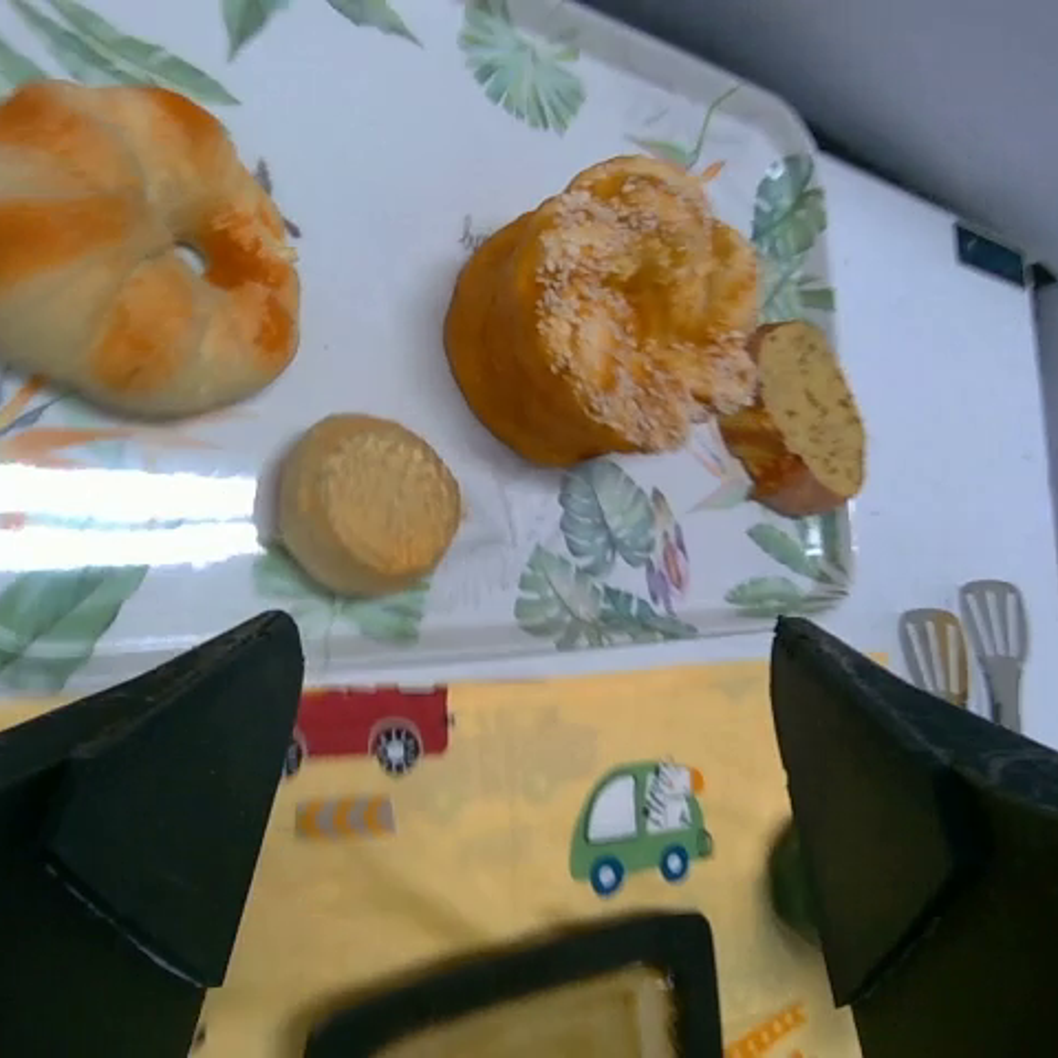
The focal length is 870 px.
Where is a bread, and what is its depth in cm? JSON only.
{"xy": [62, 210], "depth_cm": 24.5}
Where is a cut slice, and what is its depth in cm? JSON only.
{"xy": [796, 439], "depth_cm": 45.9}
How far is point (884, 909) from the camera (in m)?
0.095
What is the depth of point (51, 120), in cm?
25.6
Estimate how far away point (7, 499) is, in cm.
27.2
